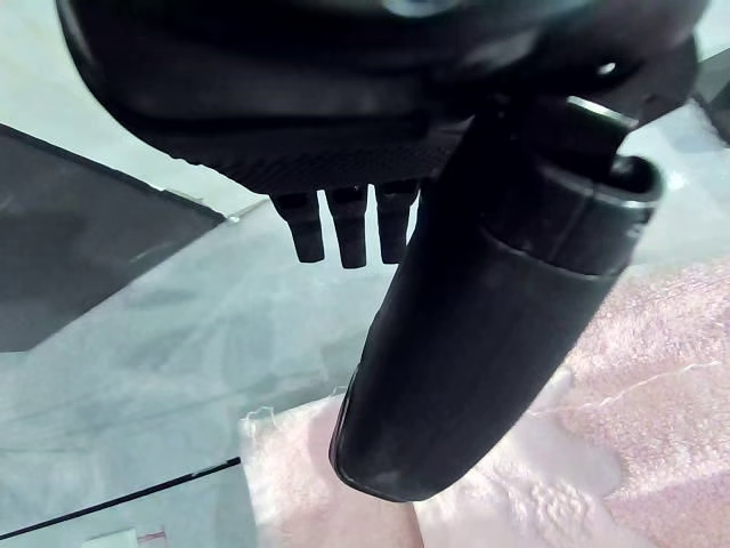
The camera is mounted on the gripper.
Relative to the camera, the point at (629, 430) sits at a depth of 16.8 cm.
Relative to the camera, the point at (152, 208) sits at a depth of 28.0 cm.
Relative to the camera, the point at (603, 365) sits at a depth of 17.7 cm.
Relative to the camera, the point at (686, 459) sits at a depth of 15.6 cm.
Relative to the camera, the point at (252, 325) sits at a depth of 34.3 cm.
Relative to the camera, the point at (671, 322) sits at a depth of 16.8 cm.
